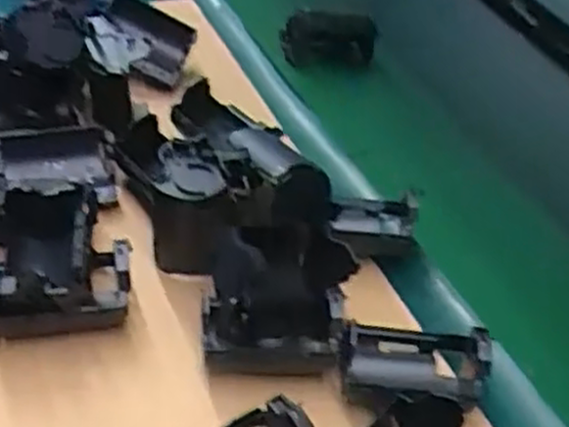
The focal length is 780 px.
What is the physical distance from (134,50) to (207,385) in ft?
0.731

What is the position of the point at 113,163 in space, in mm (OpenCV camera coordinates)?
(-104, -29, 484)

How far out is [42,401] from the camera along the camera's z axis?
367mm

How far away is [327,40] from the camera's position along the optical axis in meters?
0.673

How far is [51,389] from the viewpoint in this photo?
1.220 feet

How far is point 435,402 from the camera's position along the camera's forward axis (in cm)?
34.9

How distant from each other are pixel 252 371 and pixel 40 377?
10.2 centimetres

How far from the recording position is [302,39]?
0.675 metres

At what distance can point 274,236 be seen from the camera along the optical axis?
402 millimetres

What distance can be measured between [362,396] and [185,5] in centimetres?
42.8

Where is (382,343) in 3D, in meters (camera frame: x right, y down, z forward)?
(0.052, 0.069, 0.405)

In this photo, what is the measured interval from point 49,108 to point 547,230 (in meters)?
0.363

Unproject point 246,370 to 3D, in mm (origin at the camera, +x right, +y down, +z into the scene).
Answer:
(-18, 79, 384)

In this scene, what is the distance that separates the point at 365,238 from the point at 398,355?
73 millimetres

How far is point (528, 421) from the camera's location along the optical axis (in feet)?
1.160

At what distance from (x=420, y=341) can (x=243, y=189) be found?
0.411ft

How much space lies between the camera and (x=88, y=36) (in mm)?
492

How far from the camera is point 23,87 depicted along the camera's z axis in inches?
19.68
